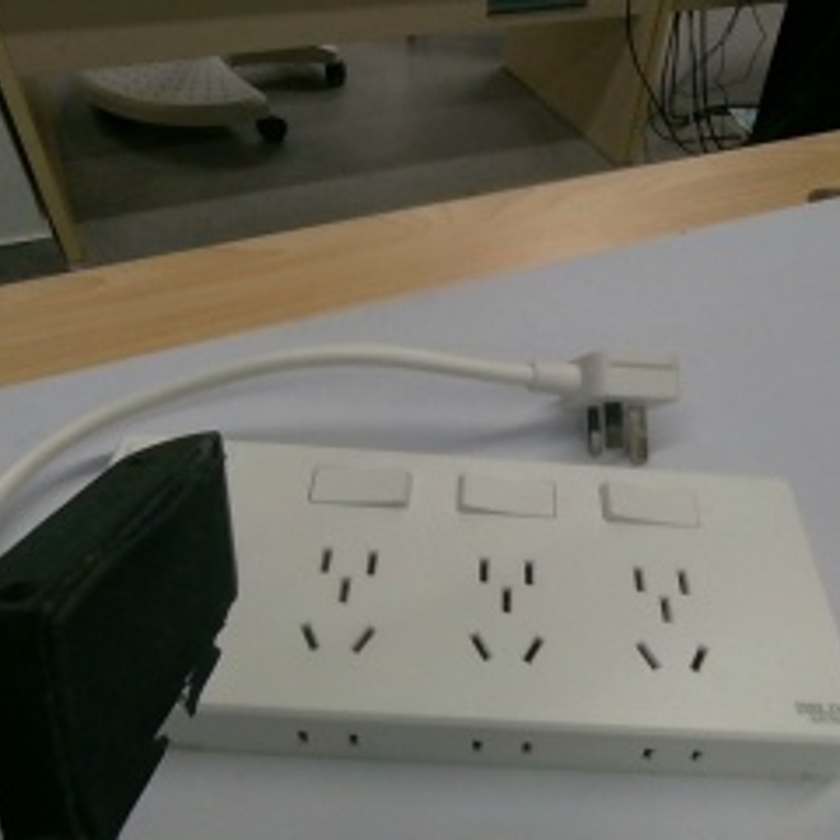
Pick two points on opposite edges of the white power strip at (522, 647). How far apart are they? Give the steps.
Real size ≈ 8.7 cm
Edges: (516, 760), (534, 463)
Size in the image = √((534 - 516)² + (760 - 463)²) = 298 px
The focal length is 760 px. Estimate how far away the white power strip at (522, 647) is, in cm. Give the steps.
Distance from the camera = focal length · real size / size in the image = 760 · 8.7 / 298 = 22.2 cm
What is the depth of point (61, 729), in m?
0.061
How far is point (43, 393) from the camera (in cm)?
28.2
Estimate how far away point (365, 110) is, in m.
1.925
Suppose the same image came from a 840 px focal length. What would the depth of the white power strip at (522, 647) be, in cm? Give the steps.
Distance from the camera = focal length · real size / size in the image = 840 · 8.7 / 298 = 24.5 cm
